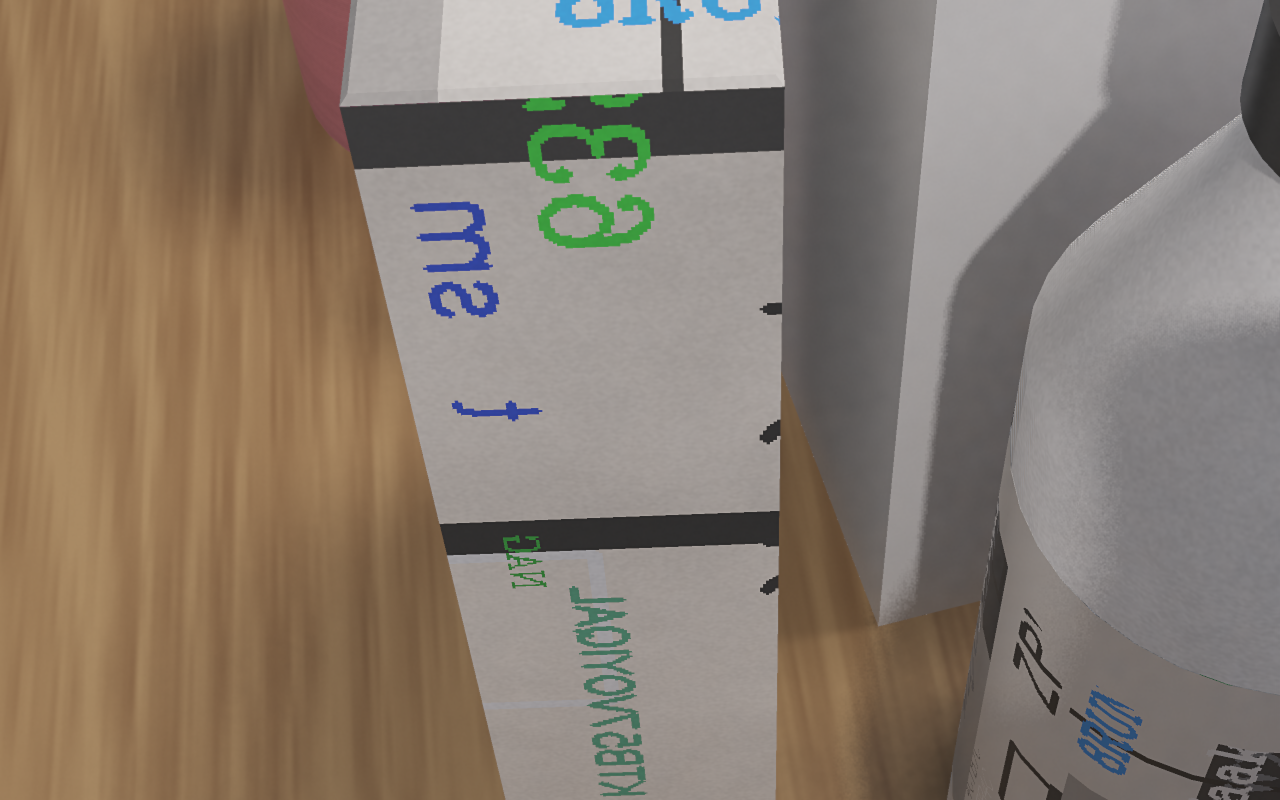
1. What's the depth of the spot at [872, 398] in this frame in centimetres?
30.3
2. From the spot at [872, 398], how far is the spot at [828, 87] in centimetres?
4.9
3. distance camera the spot at [589, 619]
[centimetres]
25.0
4. Which one is more distant from the lens: the spot at [1078, 513] or the spot at [828, 87]?
spot at [828, 87]
5. Depth estimate for the spot at [663, 145], please. [centimetres]
18.1
